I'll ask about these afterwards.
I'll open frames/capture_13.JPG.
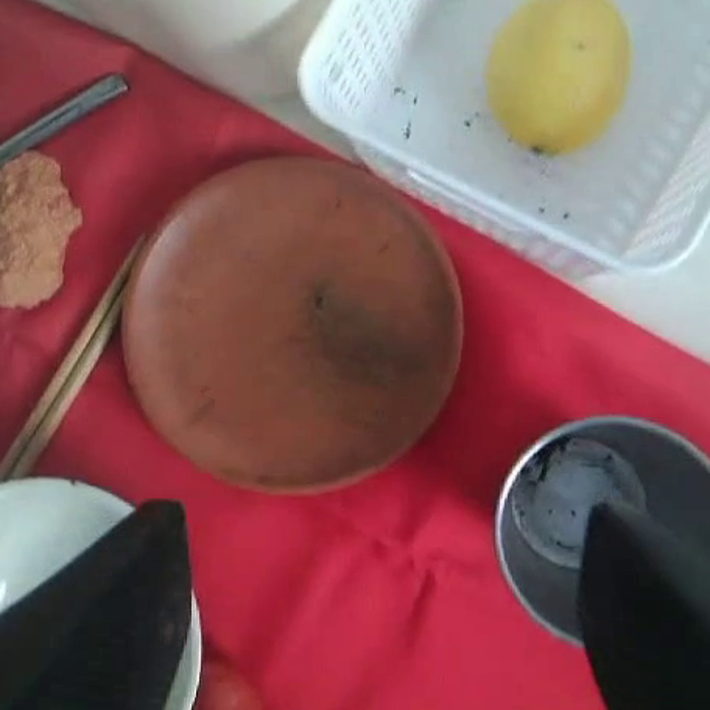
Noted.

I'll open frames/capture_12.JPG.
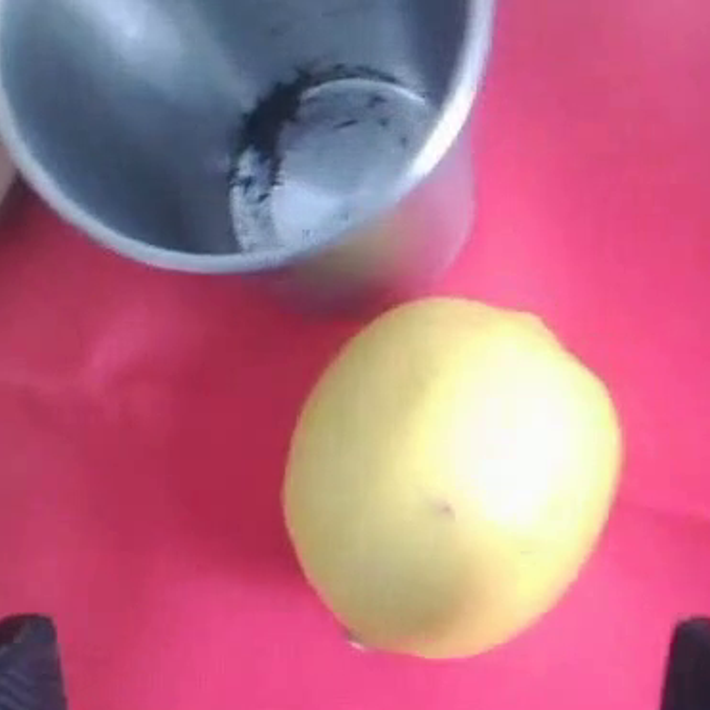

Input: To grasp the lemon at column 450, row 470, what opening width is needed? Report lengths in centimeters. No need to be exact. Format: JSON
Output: {"value_cm": 6}
